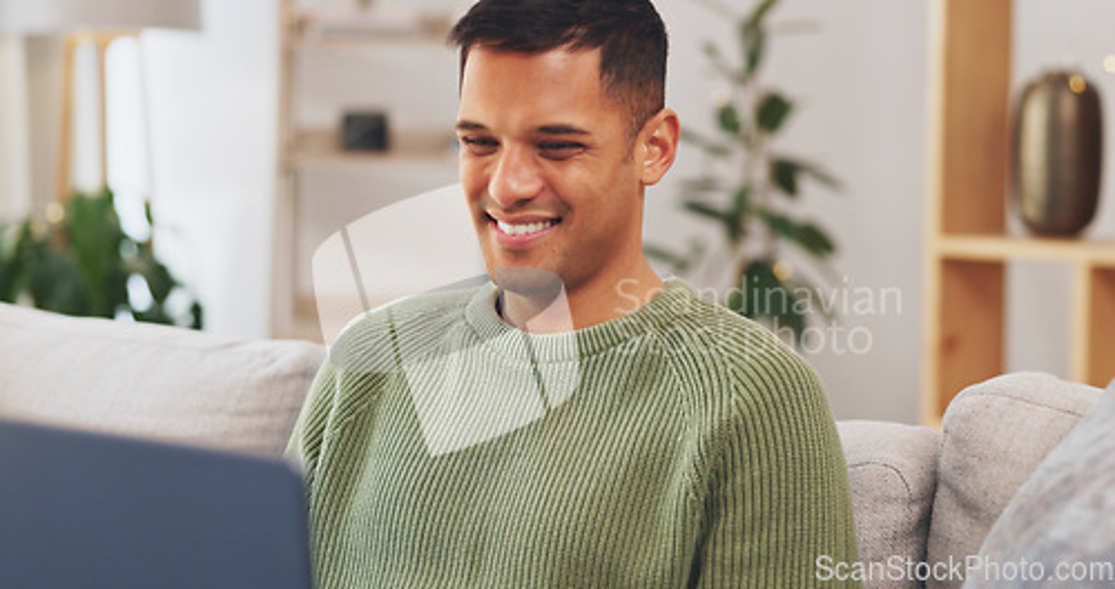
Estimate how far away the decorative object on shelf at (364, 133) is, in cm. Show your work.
Endpoints: (338, 130), (390, 130)
Physical span ≈ 14.3 cm
Span in pixels = 390 - 338 = 52 px
Focal length ≈ 1320 px
Depth = focal length × physical span / span in pixels = 1320 × 14.3 / 52 = 363.0 cm
